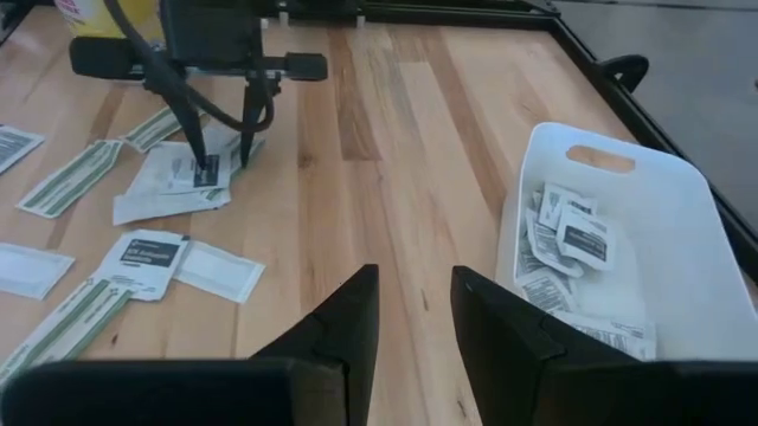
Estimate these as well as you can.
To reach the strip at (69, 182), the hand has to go left.
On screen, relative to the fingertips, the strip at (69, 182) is higher.
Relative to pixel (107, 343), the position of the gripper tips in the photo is higher.
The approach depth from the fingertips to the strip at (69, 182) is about 0.207 meters.
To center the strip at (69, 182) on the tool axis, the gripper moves 0.272 meters left and 0.032 meters down.
